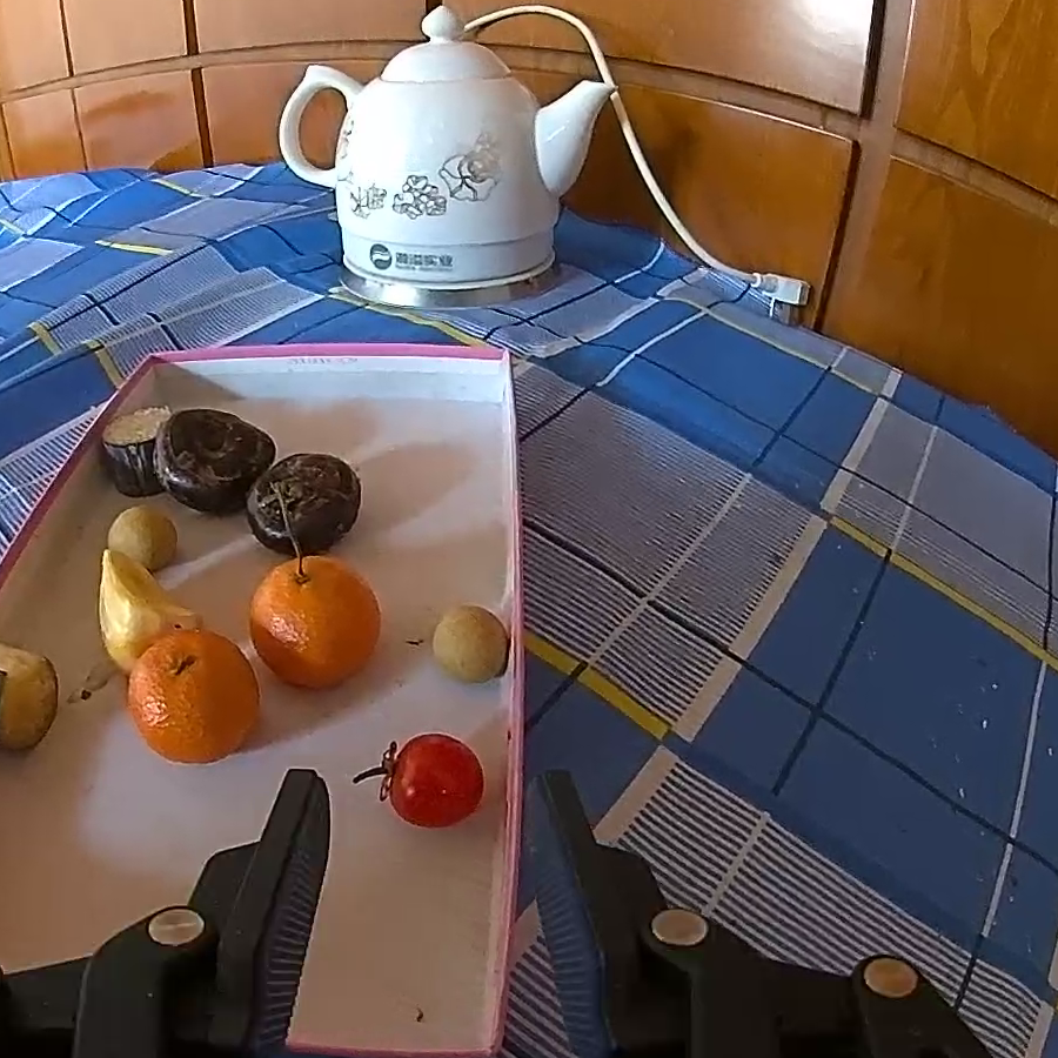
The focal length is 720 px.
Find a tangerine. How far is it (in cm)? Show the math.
Location: (189, 685)
Edge pixels: (192, 630), (192, 762)
Span in the image = 762 - 630 = 132 px
Actual span ≈ 3.8 cm
Distance = focal length × actual span / span in the image = 720 × 3.8 / 132 = 20.7 cm
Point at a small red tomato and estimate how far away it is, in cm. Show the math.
Location: (430, 781)
Edge pixels: (389, 747), (473, 811)
Span in the image = √((473 - 389)² + (811 - 747)²) = 106 px
Actual span ≈ 2.9 cm
Distance = focal length × actual span / span in the image = 720 × 2.9 / 106 = 19.7 cm
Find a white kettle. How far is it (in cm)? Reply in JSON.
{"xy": [450, 175], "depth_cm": 37.6}
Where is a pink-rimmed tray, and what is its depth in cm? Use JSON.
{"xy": [19, 861], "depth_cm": 18.8}
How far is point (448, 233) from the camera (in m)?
0.402
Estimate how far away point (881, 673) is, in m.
0.242
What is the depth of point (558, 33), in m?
0.437
